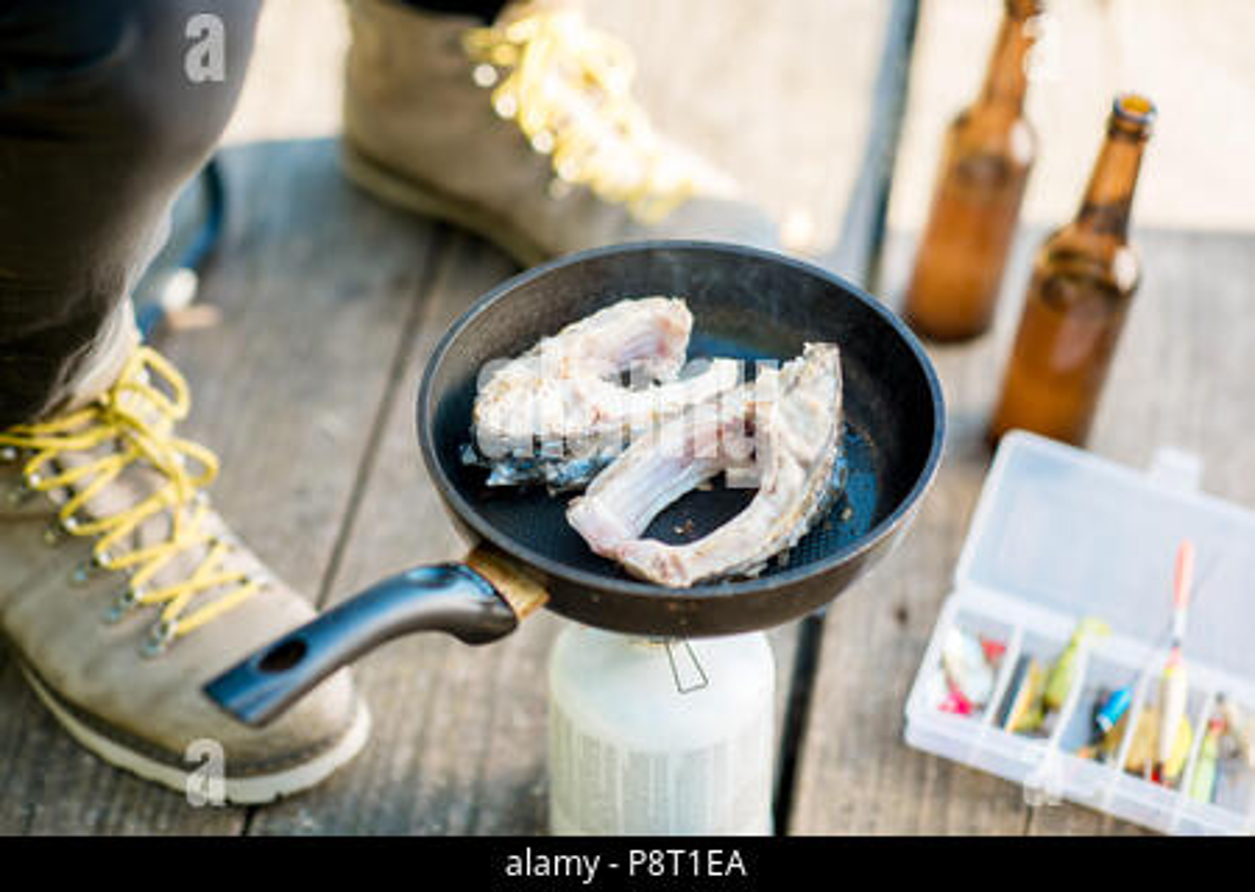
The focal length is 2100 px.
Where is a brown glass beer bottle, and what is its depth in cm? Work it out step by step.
Location: (1077, 296)
Opposite edges: (1036, 430), (1139, 96)
Size in pixels = sqrt((1139 - 1036)^2 + (430 - 96)^2) = 350 px
True size: about 19.0 cm
Distance = focal length * true size / size in pixels = 2100 * 19.0 / 350 = 114.0 cm
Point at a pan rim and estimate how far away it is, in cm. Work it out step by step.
Location: (645, 586)
Opposite edges: (416, 425), (941, 447)
Size in pixels = sqrt((941 - 416)^2 + (447 - 425)^2) = 525 px
True size: about 20.9 cm
Distance = focal length * true size / size in pixels = 2100 * 20.9 / 525 = 83.6 cm
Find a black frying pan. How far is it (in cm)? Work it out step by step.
Location: (536, 517)
Opposite edges: (207, 689), (916, 344)
Size in pixels = sqrt((916 - 207)^2 + (689 - 344)^2) = 788 px
True size: about 34.2 cm
Distance = focal length * true size / size in pixels = 2100 * 34.2 / 788 = 91.1 cm
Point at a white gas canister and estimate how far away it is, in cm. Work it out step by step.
Location: (659, 734)
Opposite edges: (550, 728), (771, 740)
Size in pixels = sqrt((771 - 550)^2 + (740 - 728)^2) = 221 px
True size: about 9.9 cm
Distance = focal length * true size / size in pixels = 2100 * 9.9 / 221 = 94.1 cm
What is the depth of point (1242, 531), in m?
1.13
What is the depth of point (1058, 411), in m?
1.19
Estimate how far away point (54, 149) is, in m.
0.85
